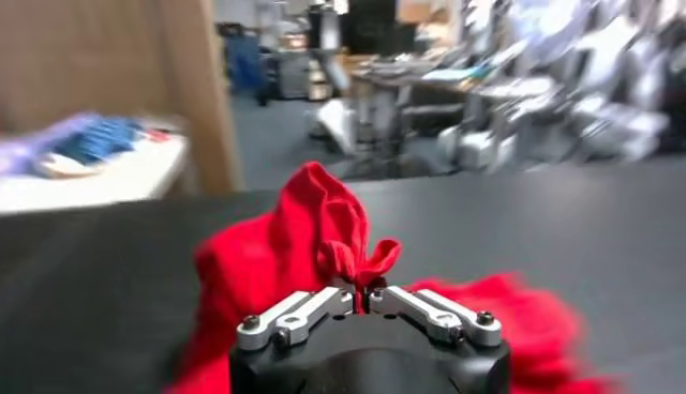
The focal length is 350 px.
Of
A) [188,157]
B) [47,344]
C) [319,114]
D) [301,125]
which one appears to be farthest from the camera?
[301,125]

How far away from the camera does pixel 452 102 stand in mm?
3864

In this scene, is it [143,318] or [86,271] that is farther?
[86,271]

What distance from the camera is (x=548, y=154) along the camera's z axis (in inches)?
122.16

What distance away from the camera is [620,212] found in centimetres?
52.3

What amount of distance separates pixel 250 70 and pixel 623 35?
6.49 m

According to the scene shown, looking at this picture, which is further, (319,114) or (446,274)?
(319,114)

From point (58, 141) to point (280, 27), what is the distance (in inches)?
276.24

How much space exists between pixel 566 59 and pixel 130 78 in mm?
2059

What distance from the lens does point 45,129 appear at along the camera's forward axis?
3.786 ft

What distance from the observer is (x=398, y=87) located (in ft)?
7.25

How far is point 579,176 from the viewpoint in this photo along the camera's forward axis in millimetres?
651

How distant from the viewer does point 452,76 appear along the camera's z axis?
188.6 cm

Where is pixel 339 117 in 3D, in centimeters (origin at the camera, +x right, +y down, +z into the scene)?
(-3.9, -77.3, 336.0)

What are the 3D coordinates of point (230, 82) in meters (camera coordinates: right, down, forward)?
(-2.306, -2.367, 7.198)

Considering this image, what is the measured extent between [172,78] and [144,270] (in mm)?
1019

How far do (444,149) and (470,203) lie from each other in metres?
2.67

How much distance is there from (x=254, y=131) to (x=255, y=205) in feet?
12.88

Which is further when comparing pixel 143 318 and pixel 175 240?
pixel 175 240

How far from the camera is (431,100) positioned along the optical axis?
3.92m

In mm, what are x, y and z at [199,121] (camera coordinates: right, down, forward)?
(-436, -234, 1066)

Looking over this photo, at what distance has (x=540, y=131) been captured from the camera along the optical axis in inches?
138.63

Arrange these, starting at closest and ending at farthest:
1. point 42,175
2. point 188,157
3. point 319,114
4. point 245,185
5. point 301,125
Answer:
point 42,175, point 188,157, point 245,185, point 319,114, point 301,125
